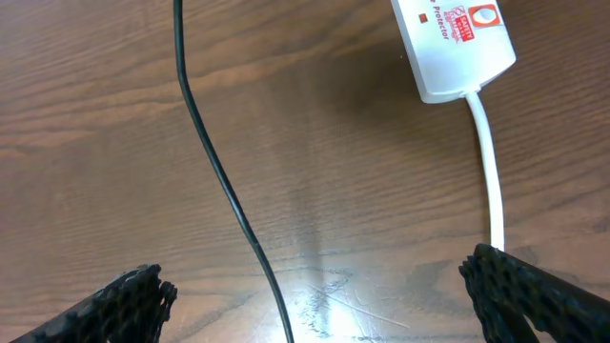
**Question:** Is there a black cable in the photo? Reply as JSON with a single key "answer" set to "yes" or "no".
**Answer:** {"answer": "yes"}

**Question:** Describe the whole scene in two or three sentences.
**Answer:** A brown wooden surface with visible grain has a black cable running down across it. At the upper right is a white block-like object with red markings and a white cord coming from its lower end. Dark, textured gripper fingers show at the lower left and lower right edges.

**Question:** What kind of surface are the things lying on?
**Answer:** A brown wooden surface

**Question:** What is the distance between the camera and the white socket at 455,43?
**Answer:** 216mm

**Question:** the depth at the surface at 131,325?
**Answer:** 83mm

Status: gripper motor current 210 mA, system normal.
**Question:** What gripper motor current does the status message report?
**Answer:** 210 mA

